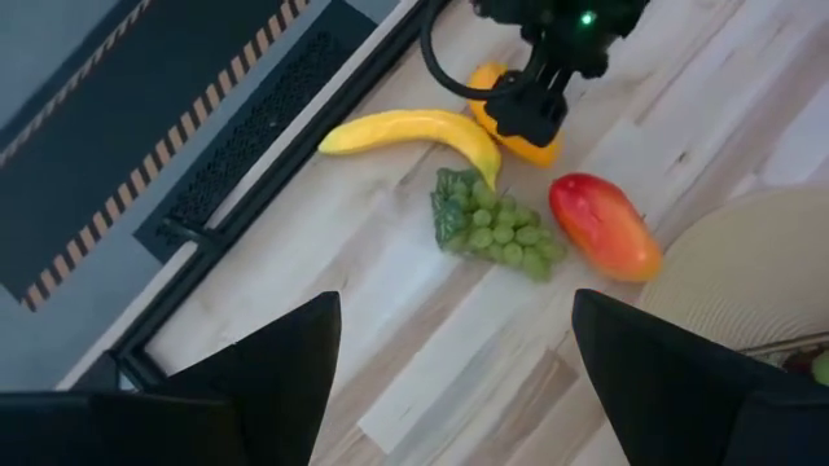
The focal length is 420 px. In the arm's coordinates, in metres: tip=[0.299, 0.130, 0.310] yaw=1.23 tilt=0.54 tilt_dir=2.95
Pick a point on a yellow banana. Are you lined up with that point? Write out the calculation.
Yellow banana: pixel (384, 128)
Where the gripper would land: (459, 315)
Gap right in the image ~ -0.073 m
Gap up in the image ~ 0.190 m
Image right, in the arm's axes = (cos(yaw), sin(yaw)) = (cos(1.23), sin(1.23)) = (0.334, 0.942)
Image up, in the arm's axes = (-sin(yaw), cos(yaw)) = (-0.942, 0.334)
Move = gap right * image right + gap up * image up = -0.073 * (0.334, 0.942) + 0.190 * (-0.942, 0.334) = (-0.203, -0.005) m
Target = tip + move = (0.299, 0.130) + (-0.203, -0.005) = (0.096, 0.125) m
Distance to move = sqrt((-0.203)**2 + (-0.005)**2) = 0.203 m
Lined up (within 0.02 m)? 0.203 >= 0.02, so no
